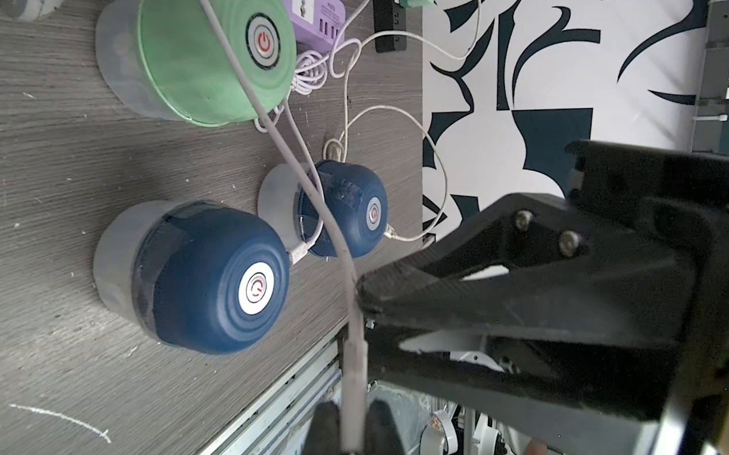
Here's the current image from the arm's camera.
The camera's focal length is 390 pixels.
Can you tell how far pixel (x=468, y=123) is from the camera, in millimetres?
792mm

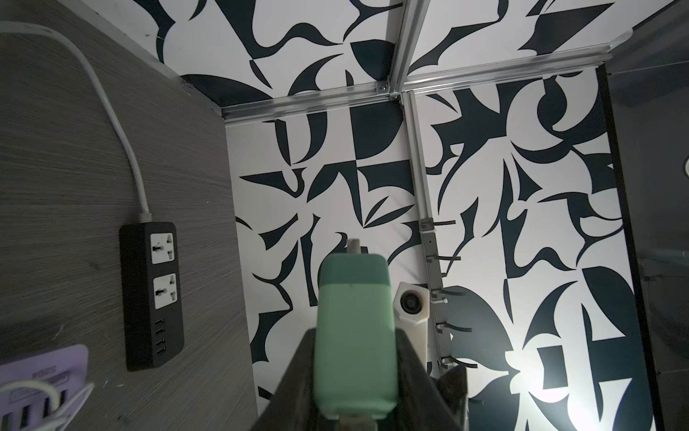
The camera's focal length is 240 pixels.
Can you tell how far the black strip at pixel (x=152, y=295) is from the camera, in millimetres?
284mm

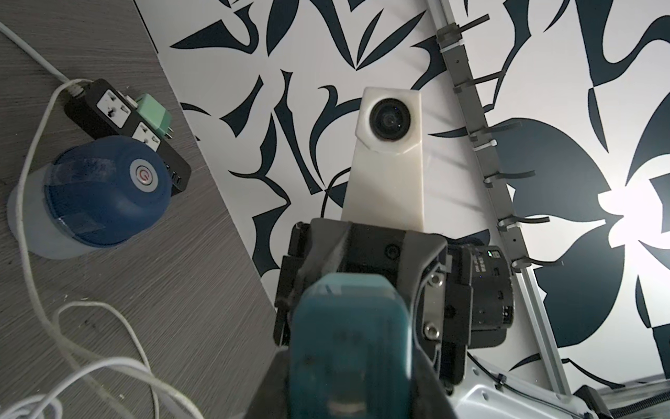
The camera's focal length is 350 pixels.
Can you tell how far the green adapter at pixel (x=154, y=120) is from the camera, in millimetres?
472mm

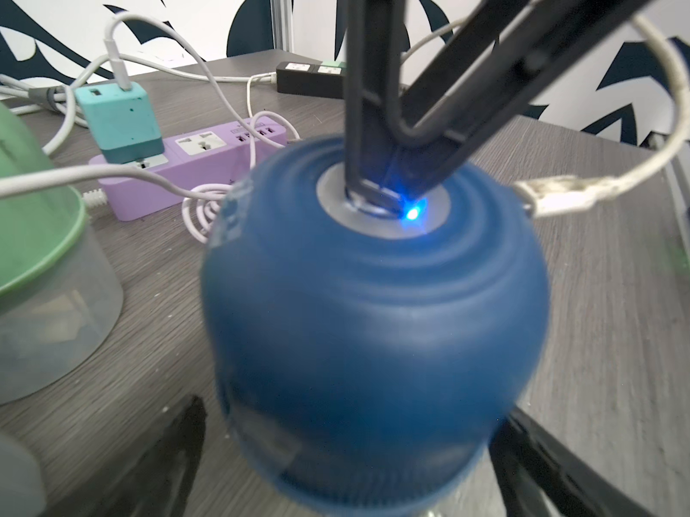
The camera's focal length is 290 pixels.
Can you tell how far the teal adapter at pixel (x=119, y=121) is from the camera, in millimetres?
196mm

